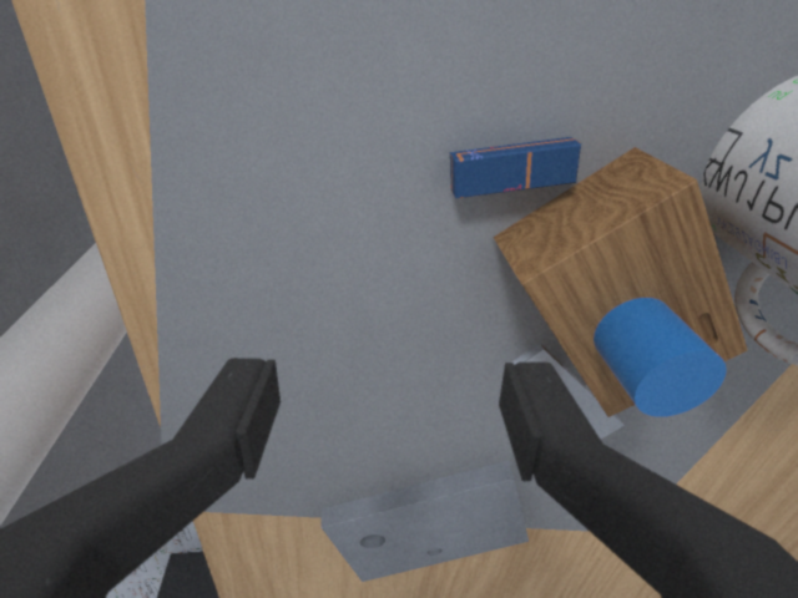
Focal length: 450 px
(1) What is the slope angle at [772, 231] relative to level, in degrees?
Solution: 88
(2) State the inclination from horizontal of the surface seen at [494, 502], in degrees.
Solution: 0
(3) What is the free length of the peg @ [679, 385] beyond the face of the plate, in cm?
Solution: 4
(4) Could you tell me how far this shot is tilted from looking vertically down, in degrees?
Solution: 35
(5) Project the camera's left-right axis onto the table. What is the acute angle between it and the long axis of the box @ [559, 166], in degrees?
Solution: 6
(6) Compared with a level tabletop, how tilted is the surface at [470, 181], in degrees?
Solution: 0
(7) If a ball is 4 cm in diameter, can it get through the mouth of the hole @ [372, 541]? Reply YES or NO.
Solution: NO
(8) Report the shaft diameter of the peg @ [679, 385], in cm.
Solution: 4
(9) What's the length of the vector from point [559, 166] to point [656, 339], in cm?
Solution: 8
